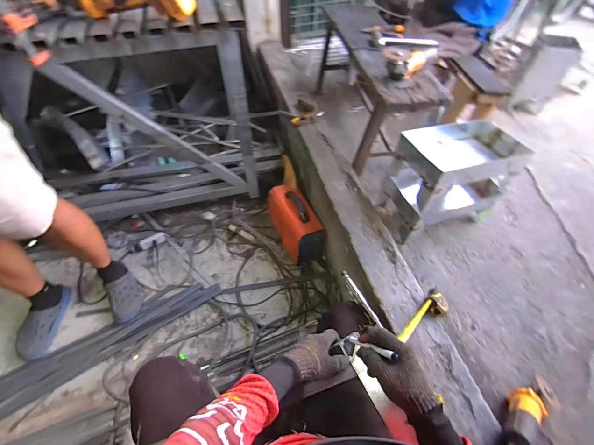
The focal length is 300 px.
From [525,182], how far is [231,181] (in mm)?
1295

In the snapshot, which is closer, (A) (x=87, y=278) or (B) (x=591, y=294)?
(B) (x=591, y=294)

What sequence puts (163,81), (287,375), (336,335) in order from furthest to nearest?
(163,81)
(336,335)
(287,375)

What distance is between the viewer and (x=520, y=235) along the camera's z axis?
1151mm

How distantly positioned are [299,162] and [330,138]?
191mm

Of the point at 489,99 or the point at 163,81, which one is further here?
the point at 163,81

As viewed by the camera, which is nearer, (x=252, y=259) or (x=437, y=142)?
(x=437, y=142)

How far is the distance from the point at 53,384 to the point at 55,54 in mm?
1066

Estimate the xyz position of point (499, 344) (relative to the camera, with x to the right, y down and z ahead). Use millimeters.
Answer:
(605, 366, 874)

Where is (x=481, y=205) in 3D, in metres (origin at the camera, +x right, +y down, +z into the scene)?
(0.727, -0.065, 1.166)

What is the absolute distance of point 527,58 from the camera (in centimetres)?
160.2

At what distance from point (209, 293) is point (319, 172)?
675 mm

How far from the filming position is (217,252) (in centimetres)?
136.8

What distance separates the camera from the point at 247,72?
166.9 centimetres

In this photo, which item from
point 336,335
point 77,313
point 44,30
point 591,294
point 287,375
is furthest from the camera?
point 77,313

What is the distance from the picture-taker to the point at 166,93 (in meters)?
1.740

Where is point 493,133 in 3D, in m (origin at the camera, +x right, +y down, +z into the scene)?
(0.683, -0.309, 1.033)

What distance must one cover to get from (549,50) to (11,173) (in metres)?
2.149

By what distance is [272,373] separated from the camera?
502 mm

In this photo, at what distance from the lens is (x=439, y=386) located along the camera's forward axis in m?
0.712

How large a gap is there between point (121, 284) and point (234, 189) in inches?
24.51

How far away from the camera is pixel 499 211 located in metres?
1.211

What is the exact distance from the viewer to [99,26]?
2.866 ft
